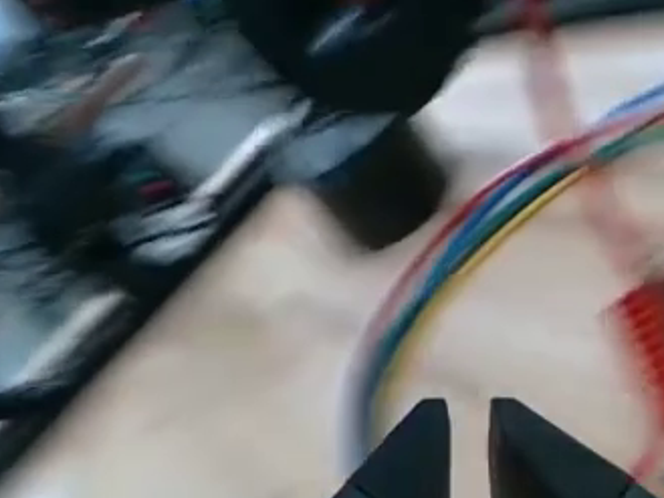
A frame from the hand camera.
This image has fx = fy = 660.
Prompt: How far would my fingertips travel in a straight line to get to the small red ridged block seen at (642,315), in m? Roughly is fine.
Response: About 0.19 meters.

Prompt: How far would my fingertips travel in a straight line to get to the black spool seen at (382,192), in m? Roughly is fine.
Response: About 0.34 meters.

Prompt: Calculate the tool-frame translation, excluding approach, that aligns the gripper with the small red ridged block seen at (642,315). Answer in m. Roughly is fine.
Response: Right 0.09 meters, down 0.05 meters.

